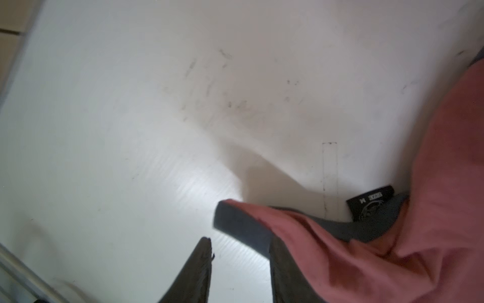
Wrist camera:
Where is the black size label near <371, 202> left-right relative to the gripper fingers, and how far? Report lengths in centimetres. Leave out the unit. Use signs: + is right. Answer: +11.5
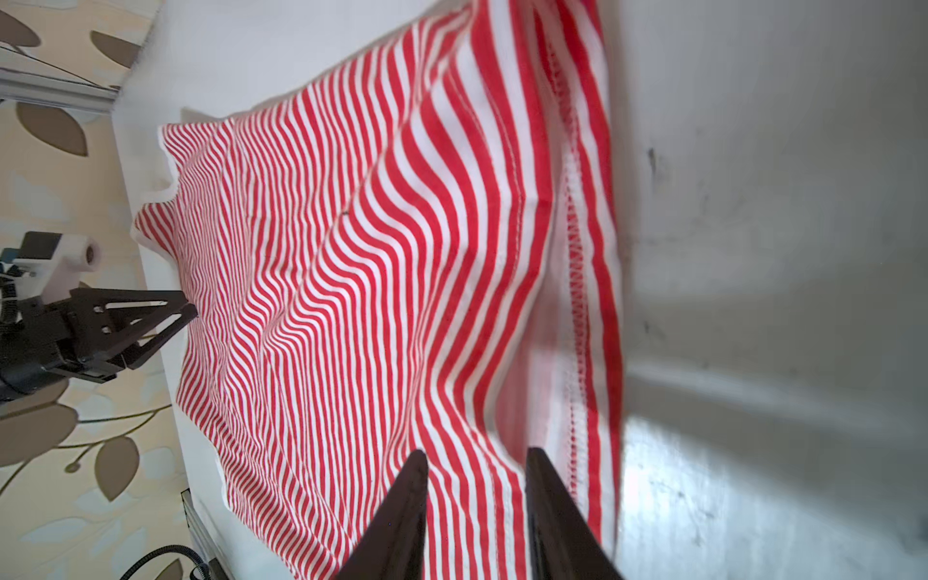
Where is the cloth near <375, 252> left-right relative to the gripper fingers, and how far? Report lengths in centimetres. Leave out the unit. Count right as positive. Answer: -4.5
